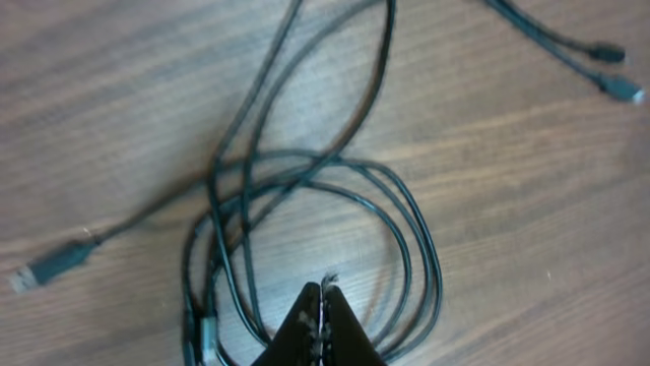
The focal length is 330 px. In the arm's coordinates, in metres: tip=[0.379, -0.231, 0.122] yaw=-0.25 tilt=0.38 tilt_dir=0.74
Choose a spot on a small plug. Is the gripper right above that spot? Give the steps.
Small plug: at (62, 259)
Going straight down, the gripper lands at: (283, 208)
Error right in the picture ≈ -0.132 m
Error up in the picture ≈ -0.028 m
Picture right, in the arm's axes = (cos(yaw), sin(yaw)) = (cos(-0.25), sin(-0.25)) = (0.969, -0.247)
Picture up, in the arm's axes = (-sin(yaw), cos(yaw)) = (0.247, 0.969)
Move = error right · picture right + error up · picture up = -0.132 · (0.969, -0.247) + (-0.028) · (0.247, 0.969) = (-0.135, 0.005) m
Target = tip + move = (0.379, -0.231) + (-0.135, 0.005) = (0.244, -0.226) m
Length of the move = √((-0.135)² + 0.005²) = 0.135 m
Lined up (within 0.02 m)? 0.135 ≥ 0.02, so no
